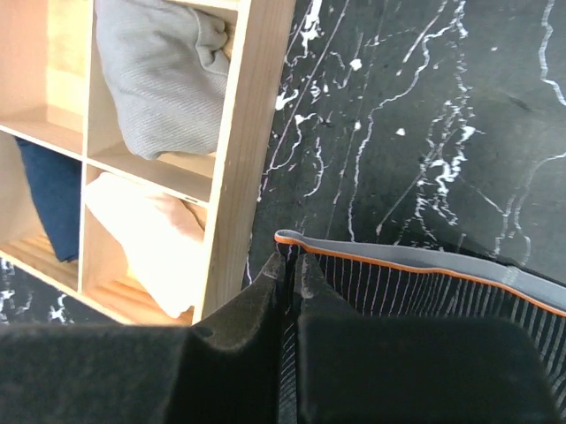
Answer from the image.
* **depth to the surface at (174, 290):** 27.0 centimetres
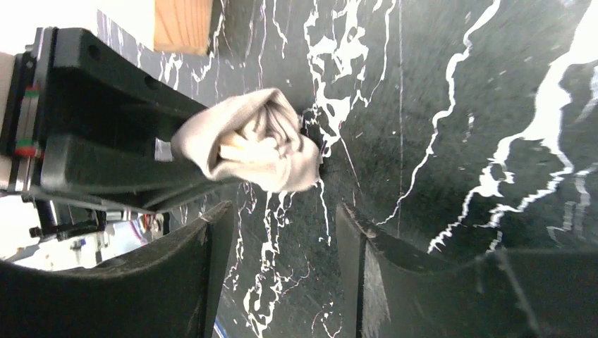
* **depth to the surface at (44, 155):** 12.7 centimetres
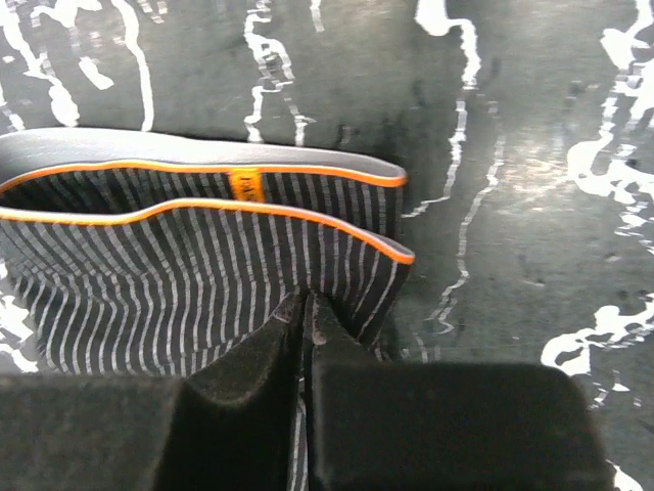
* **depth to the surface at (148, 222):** 15.4 centimetres
